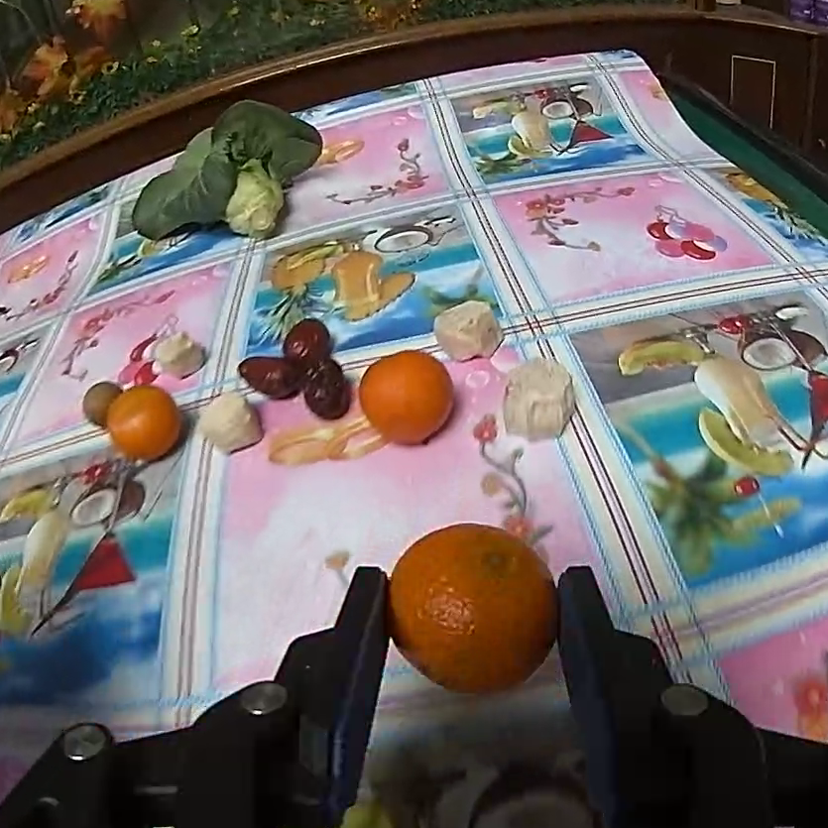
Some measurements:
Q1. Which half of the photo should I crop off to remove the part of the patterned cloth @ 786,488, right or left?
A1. right

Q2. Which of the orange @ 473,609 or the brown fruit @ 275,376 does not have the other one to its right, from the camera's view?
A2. the orange

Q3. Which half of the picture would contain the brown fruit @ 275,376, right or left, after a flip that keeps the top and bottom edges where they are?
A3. right

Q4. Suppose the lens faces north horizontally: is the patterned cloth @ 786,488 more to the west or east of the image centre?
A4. east

